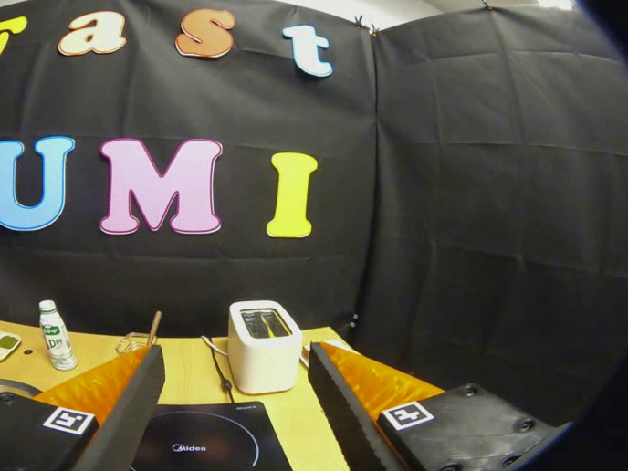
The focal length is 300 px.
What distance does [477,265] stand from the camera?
34.88 inches

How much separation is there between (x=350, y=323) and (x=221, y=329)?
0.567 m

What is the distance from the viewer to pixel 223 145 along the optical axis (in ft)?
2.898

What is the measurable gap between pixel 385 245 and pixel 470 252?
14.68 inches

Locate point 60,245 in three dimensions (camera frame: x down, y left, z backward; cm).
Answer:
(4.9, 76.6, -64.9)

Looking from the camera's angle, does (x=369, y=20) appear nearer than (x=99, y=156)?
No

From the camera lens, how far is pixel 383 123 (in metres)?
1.225

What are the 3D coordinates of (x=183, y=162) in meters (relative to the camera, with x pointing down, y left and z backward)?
(-0.264, 0.400, -0.823)

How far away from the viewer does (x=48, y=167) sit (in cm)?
59.5

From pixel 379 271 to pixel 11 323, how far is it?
139.0cm

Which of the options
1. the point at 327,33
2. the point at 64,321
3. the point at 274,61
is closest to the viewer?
the point at 64,321

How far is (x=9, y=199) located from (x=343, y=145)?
4.155 feet

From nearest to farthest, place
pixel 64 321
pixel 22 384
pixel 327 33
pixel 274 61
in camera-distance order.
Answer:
1. pixel 22 384
2. pixel 64 321
3. pixel 274 61
4. pixel 327 33

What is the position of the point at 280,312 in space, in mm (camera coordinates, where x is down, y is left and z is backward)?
(205, 71, -662)

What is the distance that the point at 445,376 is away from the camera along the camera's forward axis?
87.6 centimetres

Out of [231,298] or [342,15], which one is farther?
[342,15]

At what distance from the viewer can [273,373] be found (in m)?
0.521

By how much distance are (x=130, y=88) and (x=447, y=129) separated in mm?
1163

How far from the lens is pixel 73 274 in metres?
0.680

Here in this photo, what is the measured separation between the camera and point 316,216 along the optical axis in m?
1.086

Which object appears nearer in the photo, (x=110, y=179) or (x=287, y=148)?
(x=110, y=179)

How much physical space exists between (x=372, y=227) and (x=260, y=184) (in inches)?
21.04

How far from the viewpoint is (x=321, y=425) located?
1.491ft
